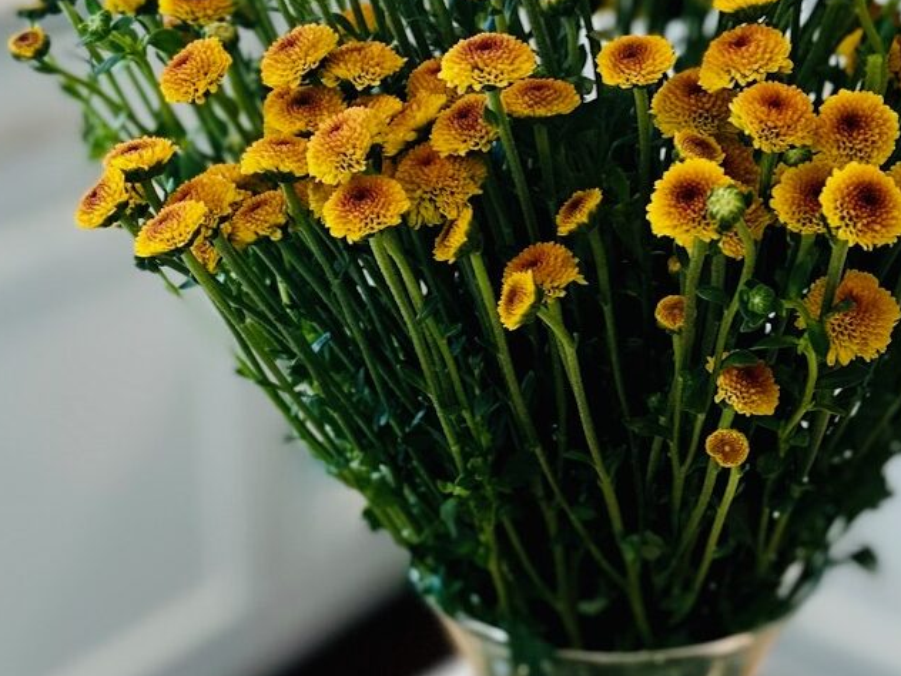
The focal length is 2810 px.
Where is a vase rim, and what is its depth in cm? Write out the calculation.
Pixel: (622, 658)
Edges: (452, 633), (762, 646)
Apparent size = sqrt((762 - 452)^2 + (646 - 633)^2) = 310 px
Actual size ≈ 9.7 cm
Distance = focal length * actual size / apparent size = 2810 * 9.7 / 310 = 87.9 cm
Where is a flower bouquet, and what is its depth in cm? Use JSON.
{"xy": [615, 331], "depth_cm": 80.4}
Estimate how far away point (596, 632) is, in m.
0.876
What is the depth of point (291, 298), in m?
0.809
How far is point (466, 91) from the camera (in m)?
0.760
